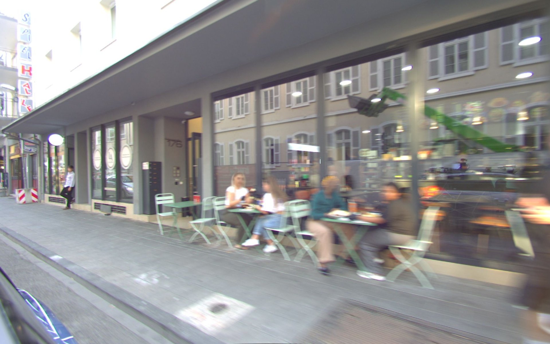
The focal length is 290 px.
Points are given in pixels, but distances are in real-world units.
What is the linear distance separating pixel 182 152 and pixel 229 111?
3009 mm

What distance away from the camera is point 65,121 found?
11.6m

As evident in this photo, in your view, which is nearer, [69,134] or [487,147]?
[487,147]

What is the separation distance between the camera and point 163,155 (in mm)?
8636

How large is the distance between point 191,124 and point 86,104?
314 centimetres

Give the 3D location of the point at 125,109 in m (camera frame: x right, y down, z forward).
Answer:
(-4.62, -1.88, 9.05)

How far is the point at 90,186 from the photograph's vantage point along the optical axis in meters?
11.0

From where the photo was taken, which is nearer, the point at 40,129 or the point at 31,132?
the point at 40,129

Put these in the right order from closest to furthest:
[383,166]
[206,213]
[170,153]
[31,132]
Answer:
1. [206,213]
2. [170,153]
3. [383,166]
4. [31,132]

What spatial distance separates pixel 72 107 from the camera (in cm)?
918

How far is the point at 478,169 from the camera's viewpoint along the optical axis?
7496 millimetres

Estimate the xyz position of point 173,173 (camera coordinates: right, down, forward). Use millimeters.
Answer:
(-3033, 79, 8888)

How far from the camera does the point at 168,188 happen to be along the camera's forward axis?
8.73 m

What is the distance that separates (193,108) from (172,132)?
1.49 m

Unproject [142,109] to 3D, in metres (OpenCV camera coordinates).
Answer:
(-3.75, -1.75, 8.35)

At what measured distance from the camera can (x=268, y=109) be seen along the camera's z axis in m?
8.74

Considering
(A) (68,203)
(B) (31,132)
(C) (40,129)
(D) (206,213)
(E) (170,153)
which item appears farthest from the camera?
(B) (31,132)

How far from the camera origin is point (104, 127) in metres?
10.2

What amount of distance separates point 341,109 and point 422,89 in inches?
540

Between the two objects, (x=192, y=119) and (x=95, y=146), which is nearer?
(x=192, y=119)

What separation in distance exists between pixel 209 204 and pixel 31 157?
17.7 m

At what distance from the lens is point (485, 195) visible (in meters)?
6.50

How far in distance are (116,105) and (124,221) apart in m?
3.55
